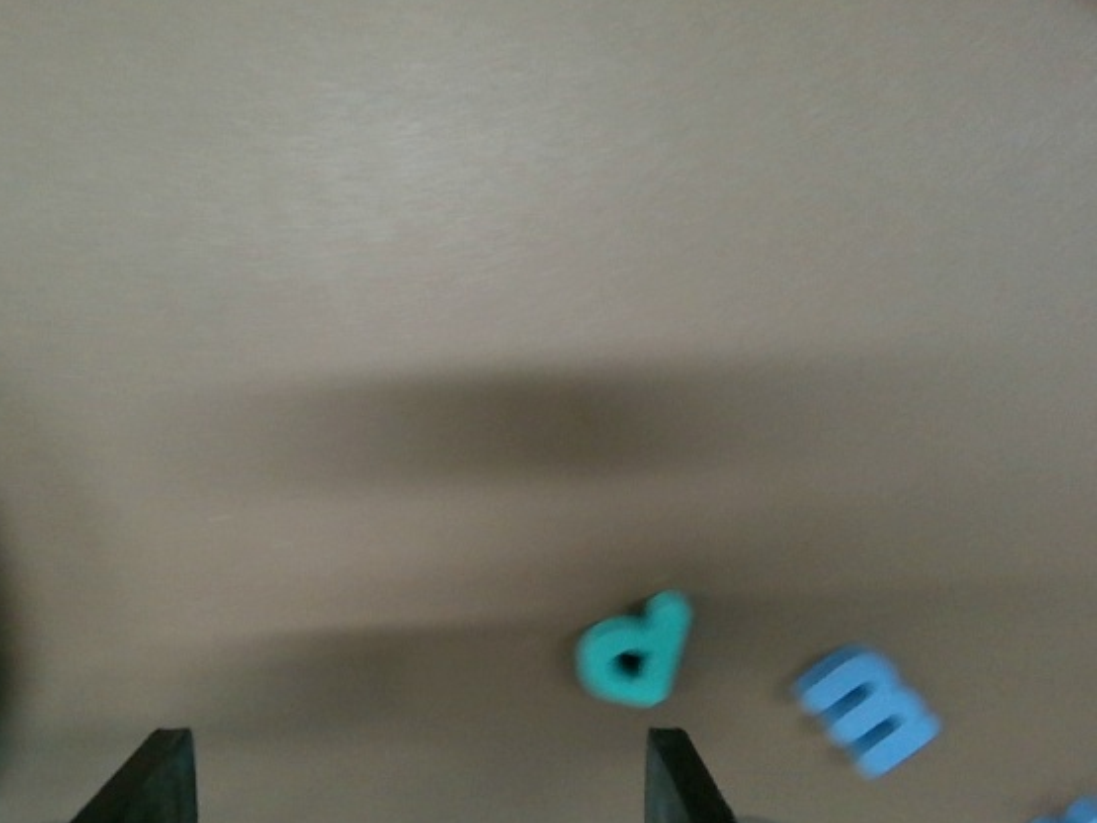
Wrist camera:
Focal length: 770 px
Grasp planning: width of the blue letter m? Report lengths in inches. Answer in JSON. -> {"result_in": 1.0}
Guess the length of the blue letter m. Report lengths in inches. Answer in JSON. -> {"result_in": 1.5}
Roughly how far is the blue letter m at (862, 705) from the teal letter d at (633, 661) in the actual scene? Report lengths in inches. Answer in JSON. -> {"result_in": 2.6}
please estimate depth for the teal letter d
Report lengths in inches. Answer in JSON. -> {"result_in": 8.6}
